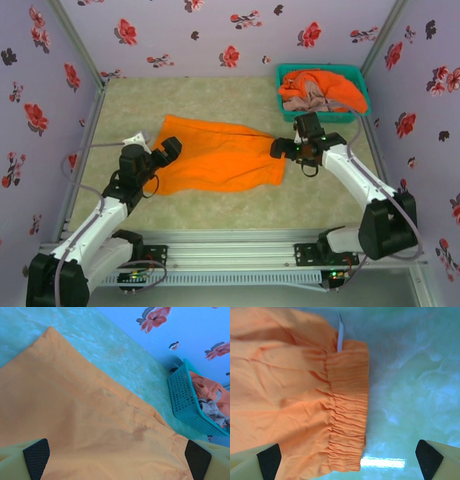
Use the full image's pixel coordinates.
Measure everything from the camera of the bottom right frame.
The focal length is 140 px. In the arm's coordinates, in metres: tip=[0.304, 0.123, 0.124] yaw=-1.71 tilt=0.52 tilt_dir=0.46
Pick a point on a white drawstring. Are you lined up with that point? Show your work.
White drawstring: pixel (340, 334)
Going straight down, the gripper lands at: (372, 418)
Gap right in the image ≈ -0.039 m
Gap up in the image ≈ 0.119 m
Image right, in the arm's axes = (cos(yaw), sin(yaw)) = (cos(-1.71), sin(-1.71)) = (-0.139, -0.990)
Image up, in the arm's axes = (-sin(yaw), cos(yaw)) = (0.990, -0.139)
Move = gap right × image right + gap up × image up = -0.039 × (-0.139, -0.990) + 0.119 × (0.990, -0.139) = (0.123, 0.022) m
Goal = tip + move = (0.304, 0.123) + (0.123, 0.022) = (0.427, 0.145) m
Distance to move = √(0.123² + 0.022²) = 0.125 m
Lined up (within 0.02 m)? 0.125 ≥ 0.02, so no
